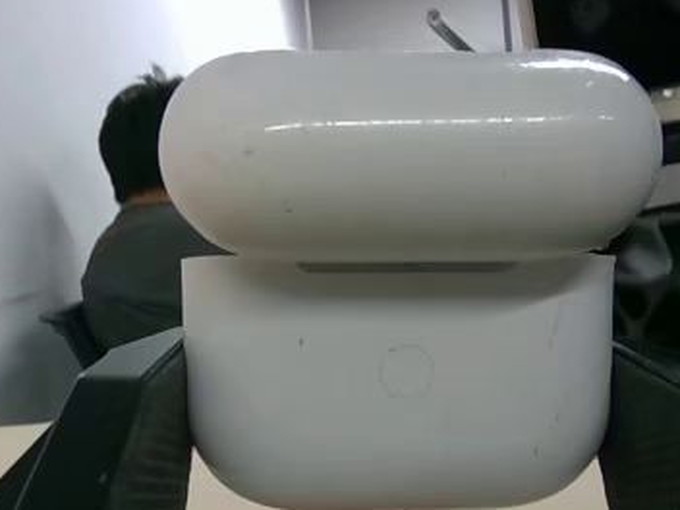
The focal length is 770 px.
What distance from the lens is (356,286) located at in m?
0.085

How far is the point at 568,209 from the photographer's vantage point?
0.253ft

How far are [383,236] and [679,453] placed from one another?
36 mm

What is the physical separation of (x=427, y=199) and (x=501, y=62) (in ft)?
0.059

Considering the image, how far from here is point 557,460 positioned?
8.3 centimetres

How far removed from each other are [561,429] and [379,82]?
1.67 inches

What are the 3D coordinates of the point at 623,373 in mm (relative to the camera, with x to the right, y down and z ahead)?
(33, 14, 88)

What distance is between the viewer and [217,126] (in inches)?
3.07

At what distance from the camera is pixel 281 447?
0.281ft

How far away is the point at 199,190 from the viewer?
0.080m

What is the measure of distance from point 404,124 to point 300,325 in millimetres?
26

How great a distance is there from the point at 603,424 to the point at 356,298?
1.28 inches

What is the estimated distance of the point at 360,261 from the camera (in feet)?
0.279

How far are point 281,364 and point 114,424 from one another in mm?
21

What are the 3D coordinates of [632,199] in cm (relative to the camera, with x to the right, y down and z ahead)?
(3.0, -0.6, 7.9)

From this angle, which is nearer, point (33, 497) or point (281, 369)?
point (33, 497)

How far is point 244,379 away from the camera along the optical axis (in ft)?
0.284

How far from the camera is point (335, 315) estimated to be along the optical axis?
0.086 meters

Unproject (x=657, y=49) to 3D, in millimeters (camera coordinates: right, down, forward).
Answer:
(63, -41, 154)
